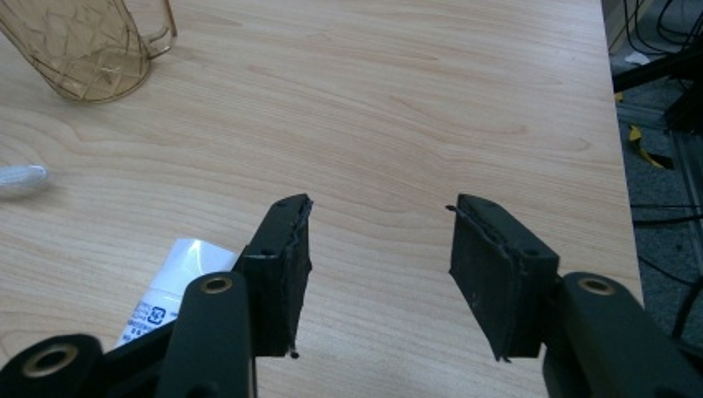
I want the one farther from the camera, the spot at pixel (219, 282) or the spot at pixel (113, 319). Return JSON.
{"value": "spot at pixel (113, 319)"}
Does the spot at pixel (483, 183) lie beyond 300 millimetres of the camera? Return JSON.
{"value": false}
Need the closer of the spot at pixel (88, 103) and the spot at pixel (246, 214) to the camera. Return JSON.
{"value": "spot at pixel (246, 214)"}
